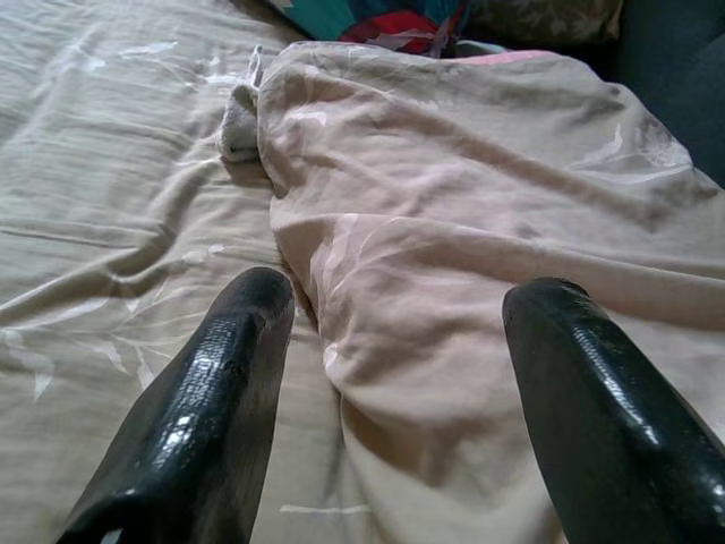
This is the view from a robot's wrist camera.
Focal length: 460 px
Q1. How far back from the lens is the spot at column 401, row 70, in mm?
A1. It's about 420 mm away.

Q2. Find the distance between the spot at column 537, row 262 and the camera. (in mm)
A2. The spot at column 537, row 262 sits about 267 mm away.

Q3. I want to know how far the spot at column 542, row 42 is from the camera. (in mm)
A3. Estimated at 810 mm.

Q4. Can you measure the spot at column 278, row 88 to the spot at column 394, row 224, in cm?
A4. 21.3 cm

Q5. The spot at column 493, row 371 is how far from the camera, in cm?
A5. Estimated at 21.7 cm.

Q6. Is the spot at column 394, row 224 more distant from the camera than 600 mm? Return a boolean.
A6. False

